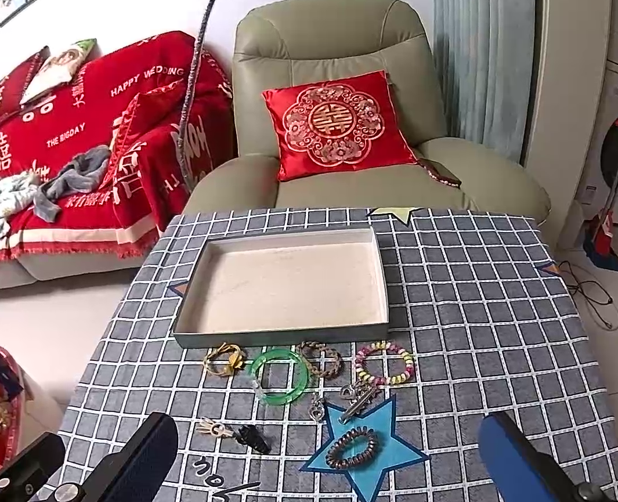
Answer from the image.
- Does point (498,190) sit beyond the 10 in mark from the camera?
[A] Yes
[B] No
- A
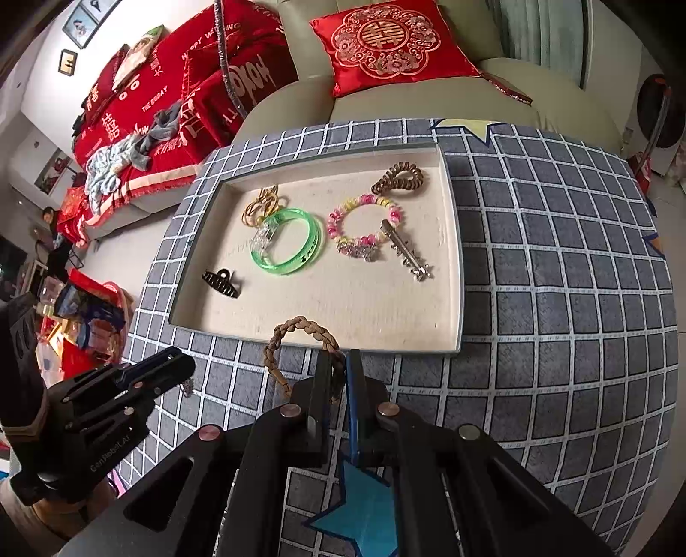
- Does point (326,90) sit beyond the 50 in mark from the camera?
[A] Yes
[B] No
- B
